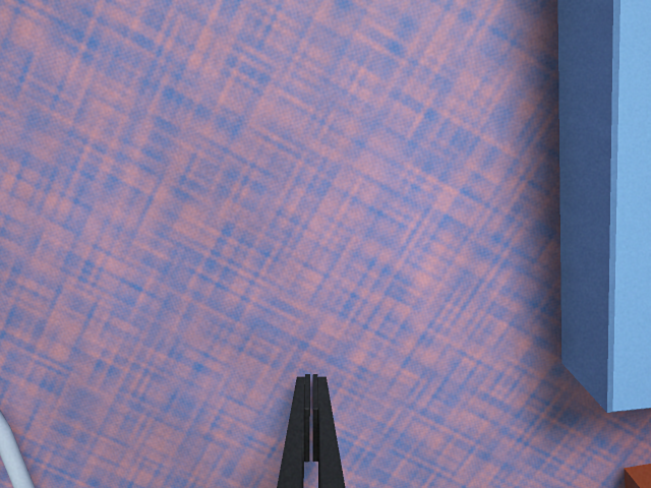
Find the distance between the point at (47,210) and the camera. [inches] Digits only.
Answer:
4.9
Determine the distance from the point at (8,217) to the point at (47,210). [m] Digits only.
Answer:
0.010
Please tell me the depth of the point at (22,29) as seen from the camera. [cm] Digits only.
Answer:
11.4
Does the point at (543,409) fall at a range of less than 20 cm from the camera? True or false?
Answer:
true
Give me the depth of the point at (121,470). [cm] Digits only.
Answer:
14.5
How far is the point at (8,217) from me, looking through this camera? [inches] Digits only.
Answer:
4.9
